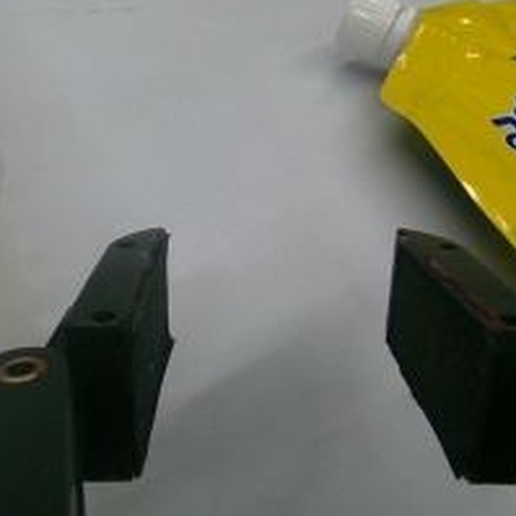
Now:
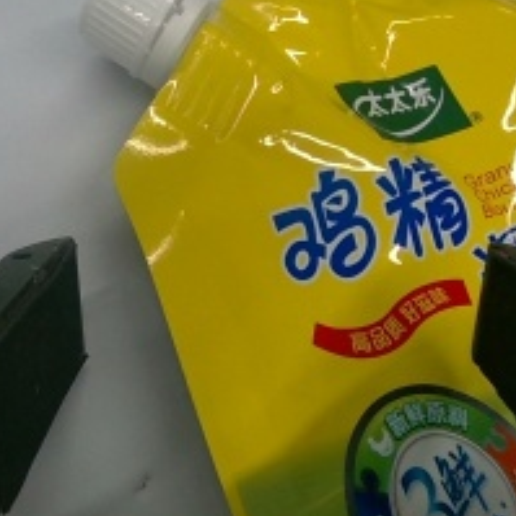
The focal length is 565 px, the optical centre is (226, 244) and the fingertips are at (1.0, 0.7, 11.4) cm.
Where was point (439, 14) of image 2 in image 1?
out of view
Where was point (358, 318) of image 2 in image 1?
out of view
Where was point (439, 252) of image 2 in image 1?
out of view
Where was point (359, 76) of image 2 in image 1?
out of view
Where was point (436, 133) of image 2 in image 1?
out of view
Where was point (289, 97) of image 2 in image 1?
[483, 58]
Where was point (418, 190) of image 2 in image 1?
out of view
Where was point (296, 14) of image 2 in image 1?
[473, 21]
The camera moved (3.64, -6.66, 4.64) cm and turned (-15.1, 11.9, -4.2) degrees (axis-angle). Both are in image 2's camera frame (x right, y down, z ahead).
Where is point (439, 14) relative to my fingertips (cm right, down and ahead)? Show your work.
Same point in image 1: out of view, so can't triangulate
Estimated depth ≈ 15.1 cm
Right of the camera = (x − centre x) × depth ÷ focal length = (439 − 226) × 15.1 ÷ 565 = 5.7 cm
Down from the camera = (y − centre y) × depth ÷ focal length = (14 − 244) × 15.1 ÷ 565 = -6.1 cm
Offset = (right, down, depth) − fingertips = (5.7, -6.1, 15.1) − (1.0, 0.7, 11.4) = (4.7, -6.8, 3.7) cm
Between the fingers? no
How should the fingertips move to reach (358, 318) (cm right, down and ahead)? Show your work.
Same point in image 1: out of view, so can't triangulate
Estimated depth ≈ 10.6 cm
Right of the camera = (x − centre x) × depth ÷ focal length = (358 − 226) × 10.6 ÷ 565 = 2.5 cm
Down from the camera = (y − centre y) × depth ÷ focal length = (318 − 244) × 10.6 ÷ 565 = 1.4 cm
Offset = (right, down, depth) − fingertips = (2.5, 1.4, 10.6) − (1.0, 0.7, 11.4) = (1.5, 0.7, -0.8) cm
Between the fingers? yes
